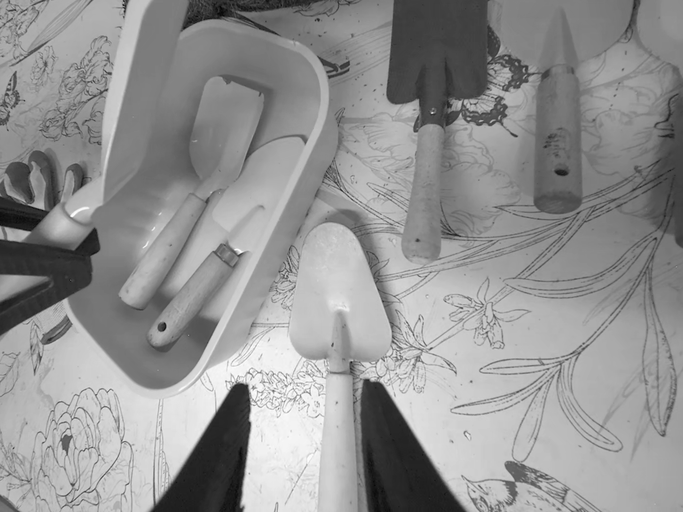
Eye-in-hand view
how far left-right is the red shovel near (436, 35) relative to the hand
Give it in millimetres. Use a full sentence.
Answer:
The TCP must translate sideways to align with the red shovel near (436, 35), by 94 mm to the right.
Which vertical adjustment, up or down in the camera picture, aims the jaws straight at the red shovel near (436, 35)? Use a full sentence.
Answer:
To face the red shovel near (436, 35) head-on, the arm should shift in its camera frame up.
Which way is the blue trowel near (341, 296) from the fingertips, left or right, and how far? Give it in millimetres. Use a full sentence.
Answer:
Taken left-right from the claw, the blue trowel near (341, 296) is located 24 mm to the right.
